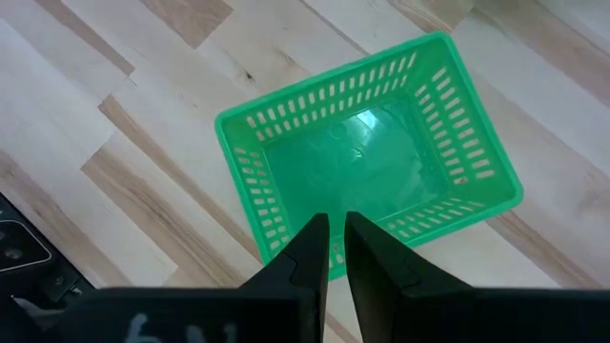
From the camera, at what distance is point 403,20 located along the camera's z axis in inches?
9.74

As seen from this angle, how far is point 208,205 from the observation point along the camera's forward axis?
233mm

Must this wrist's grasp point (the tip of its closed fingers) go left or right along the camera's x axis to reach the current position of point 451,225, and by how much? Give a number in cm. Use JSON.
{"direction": "right", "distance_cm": 7.1}

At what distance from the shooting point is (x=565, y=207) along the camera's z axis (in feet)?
0.747

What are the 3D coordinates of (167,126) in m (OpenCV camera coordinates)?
(-0.105, -0.037, 0.241)

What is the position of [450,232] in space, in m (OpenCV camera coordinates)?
(0.081, 0.032, 0.172)

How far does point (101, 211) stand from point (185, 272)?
0.079 meters

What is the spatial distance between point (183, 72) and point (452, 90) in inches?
7.72

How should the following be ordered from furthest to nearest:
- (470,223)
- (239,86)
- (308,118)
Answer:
(239,86) → (308,118) → (470,223)

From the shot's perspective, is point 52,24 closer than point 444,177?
No

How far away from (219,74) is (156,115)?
0.058 m

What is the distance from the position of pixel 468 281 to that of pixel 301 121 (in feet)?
0.541

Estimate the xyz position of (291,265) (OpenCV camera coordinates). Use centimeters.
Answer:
(-0.3, 2.0, 6.8)

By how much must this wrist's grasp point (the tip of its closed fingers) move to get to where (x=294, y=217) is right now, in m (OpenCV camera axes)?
(-0.018, 0.014, 0.120)

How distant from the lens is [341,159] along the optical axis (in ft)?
0.768

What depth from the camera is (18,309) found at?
216mm

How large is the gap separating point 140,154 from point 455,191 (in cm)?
23.5

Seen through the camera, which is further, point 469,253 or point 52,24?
point 52,24

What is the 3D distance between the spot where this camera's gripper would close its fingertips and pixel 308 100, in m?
0.109

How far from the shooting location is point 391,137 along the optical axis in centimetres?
23.5

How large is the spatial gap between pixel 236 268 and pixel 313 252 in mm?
168

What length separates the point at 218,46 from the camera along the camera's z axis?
248 millimetres

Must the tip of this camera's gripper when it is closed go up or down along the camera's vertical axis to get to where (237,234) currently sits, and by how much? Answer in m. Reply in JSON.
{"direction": "down", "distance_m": 0.026}

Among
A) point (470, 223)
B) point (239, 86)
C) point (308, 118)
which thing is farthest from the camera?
point (239, 86)

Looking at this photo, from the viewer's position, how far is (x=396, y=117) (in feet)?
0.777

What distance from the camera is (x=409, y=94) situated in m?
0.233

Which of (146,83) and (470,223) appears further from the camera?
(146,83)
